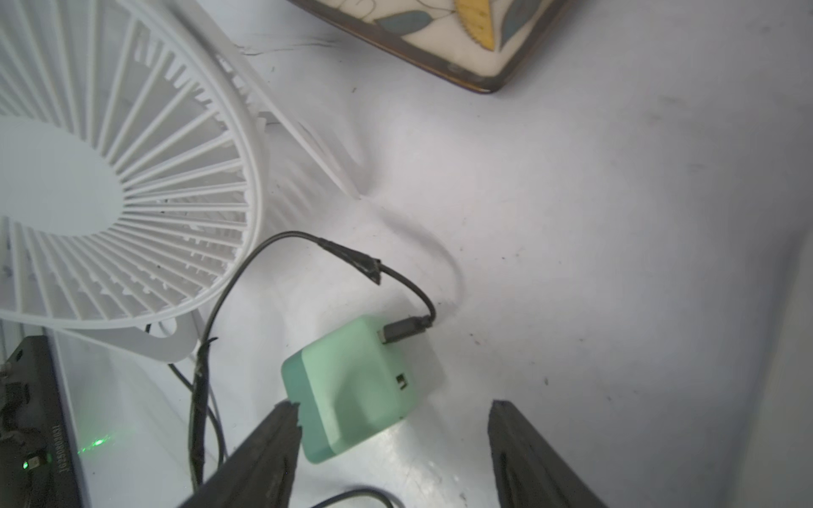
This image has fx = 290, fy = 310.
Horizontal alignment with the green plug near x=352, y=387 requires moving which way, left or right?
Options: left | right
left
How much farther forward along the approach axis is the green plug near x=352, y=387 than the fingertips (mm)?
11mm
